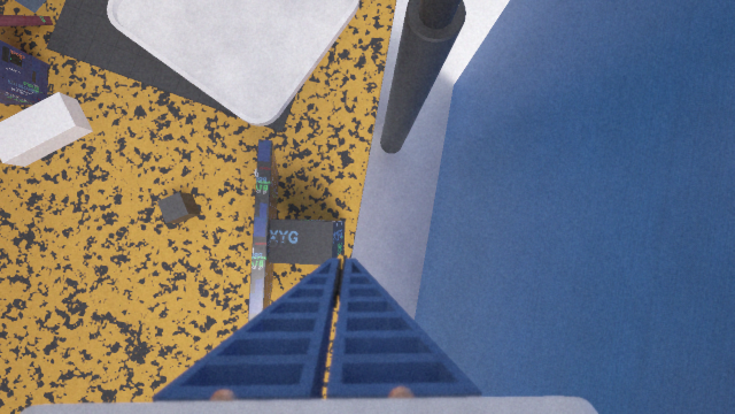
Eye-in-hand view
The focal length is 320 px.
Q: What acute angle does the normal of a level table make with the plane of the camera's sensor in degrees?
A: About 88°
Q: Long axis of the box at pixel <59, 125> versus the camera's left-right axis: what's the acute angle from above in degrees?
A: About 28°
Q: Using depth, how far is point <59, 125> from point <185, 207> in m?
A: About 0.22 m
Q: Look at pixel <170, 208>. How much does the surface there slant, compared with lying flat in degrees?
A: About 0°
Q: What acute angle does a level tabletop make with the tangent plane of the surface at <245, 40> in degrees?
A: About 0°
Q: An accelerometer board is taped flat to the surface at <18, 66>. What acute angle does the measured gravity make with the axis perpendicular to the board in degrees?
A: About 90°
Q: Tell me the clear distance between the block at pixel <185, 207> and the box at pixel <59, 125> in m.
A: About 0.16 m
